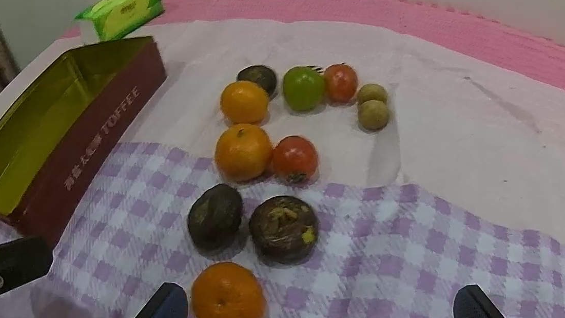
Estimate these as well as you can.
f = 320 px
Suppose a depth sensor read the green fruit at 302,86 as exactly as far away as the orange at 228,303, and the reading for the orange at 228,303 was accurate. Was the reading for the green fruit at 302,86 too high or too low? Answer: too low
Would the orange at 228,303 take up more of the picture if it were relocated to the green fruit at 302,86's position? Answer: no
